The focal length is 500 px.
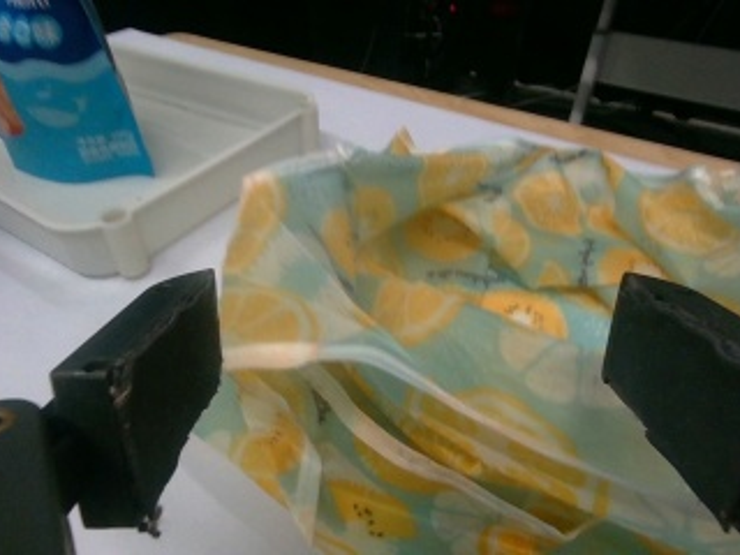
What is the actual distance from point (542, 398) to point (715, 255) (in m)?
0.179

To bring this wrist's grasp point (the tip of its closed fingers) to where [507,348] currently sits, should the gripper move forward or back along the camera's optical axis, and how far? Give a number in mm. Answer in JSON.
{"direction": "forward", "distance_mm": 21}

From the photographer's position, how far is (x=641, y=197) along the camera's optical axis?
0.273 meters

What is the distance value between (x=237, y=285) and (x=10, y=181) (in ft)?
0.976

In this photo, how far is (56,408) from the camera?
0.062m

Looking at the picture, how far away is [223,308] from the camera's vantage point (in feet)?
0.470

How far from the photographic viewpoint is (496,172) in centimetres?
27.3

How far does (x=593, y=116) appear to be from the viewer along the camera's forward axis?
1.874 meters

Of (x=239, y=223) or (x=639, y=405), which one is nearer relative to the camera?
(x=639, y=405)

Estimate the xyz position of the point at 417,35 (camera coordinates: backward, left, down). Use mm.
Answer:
(-1823, -172, -879)

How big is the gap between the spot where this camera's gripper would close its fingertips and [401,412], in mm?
47

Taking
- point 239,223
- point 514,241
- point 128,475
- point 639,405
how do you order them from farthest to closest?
1. point 514,241
2. point 239,223
3. point 639,405
4. point 128,475

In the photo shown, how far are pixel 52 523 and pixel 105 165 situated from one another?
34.4cm

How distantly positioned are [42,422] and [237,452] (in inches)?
4.76

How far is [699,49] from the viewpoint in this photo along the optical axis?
1.416 metres

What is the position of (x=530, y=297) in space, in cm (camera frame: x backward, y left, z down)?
(-24.8, -7.9, 1.0)

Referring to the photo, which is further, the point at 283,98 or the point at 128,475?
the point at 283,98

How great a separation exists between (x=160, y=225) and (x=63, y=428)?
234 mm

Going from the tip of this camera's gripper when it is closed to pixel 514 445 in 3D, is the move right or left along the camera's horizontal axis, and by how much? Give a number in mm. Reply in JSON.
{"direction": "right", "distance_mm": 28}

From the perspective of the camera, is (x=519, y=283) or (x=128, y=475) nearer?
(x=128, y=475)

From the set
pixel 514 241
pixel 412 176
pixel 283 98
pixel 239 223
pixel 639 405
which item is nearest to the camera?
pixel 639 405

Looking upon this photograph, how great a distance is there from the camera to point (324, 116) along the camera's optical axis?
0.440m

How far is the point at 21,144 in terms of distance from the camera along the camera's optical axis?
33.1 centimetres

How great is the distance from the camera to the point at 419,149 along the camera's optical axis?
1.301 ft

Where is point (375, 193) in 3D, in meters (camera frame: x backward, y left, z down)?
(-0.225, -0.003, -0.038)

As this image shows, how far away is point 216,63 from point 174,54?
64mm

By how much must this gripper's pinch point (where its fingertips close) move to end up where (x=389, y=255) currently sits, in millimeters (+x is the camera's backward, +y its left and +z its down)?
(-135, -3, -17)
